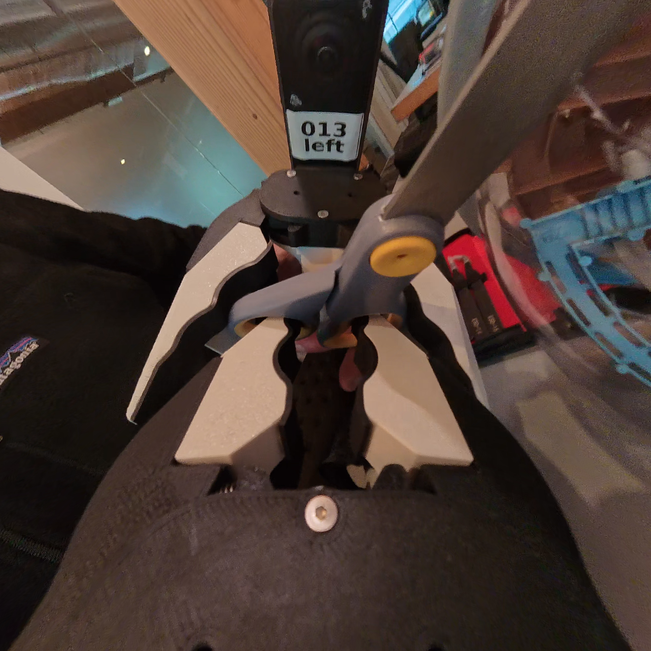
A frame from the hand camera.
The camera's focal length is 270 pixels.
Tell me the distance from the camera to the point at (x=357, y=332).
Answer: 4.6 in
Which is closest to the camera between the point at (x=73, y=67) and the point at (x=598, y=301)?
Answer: the point at (x=598, y=301)
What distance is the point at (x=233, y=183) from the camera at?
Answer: 130.6 in
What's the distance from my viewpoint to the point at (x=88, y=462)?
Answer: 7.6 in
